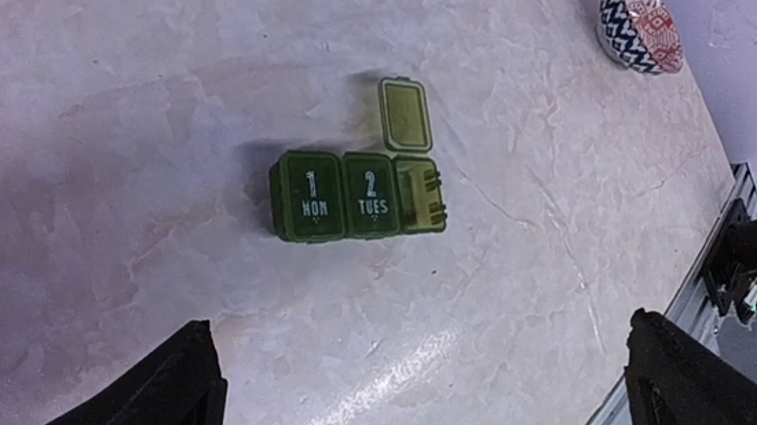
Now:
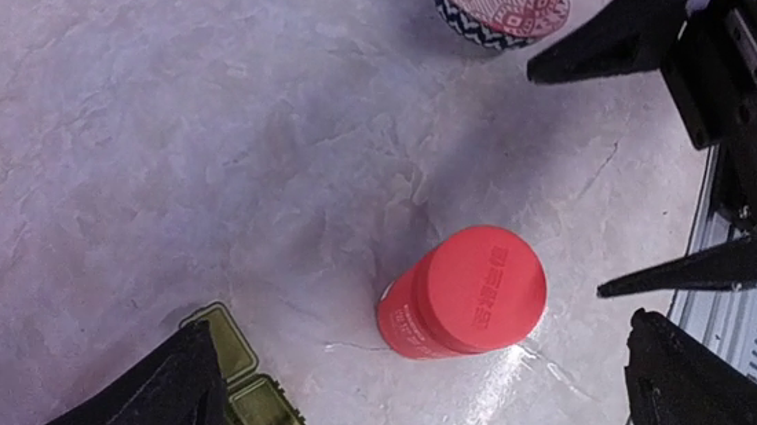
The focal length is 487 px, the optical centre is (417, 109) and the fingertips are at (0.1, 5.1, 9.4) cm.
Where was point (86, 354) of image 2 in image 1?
[256, 57]
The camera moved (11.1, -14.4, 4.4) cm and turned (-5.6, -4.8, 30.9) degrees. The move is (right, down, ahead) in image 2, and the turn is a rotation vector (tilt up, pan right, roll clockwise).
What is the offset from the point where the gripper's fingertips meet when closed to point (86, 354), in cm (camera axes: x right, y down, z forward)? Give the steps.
Match in image 1: (256, 57)
Lens distortion: too large to triangulate
Estimated depth ≈ 20.1 cm
Right of the camera ≈ -18.3 cm
Down from the camera ≈ 13.5 cm
Offset = (right, down, depth) - fingertips = (-18.3, 13.5, 20.1) - (0.1, 5.1, 9.4) = (-18.4, 8.4, 10.7) cm
Between the fingers? no
